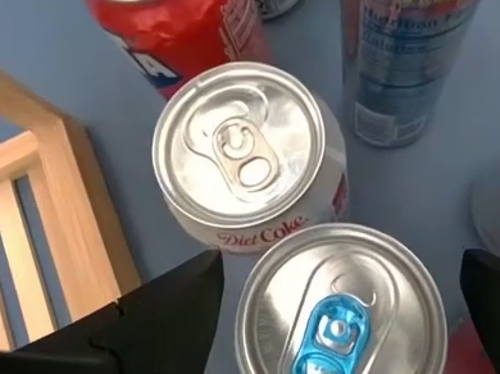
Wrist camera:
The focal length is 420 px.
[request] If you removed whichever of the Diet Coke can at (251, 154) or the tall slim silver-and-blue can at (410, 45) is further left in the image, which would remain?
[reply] the tall slim silver-and-blue can
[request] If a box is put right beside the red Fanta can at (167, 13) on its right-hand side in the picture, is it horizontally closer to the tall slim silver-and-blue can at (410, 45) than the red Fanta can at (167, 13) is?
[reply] yes
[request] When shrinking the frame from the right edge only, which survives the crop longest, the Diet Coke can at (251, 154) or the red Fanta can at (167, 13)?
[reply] the red Fanta can
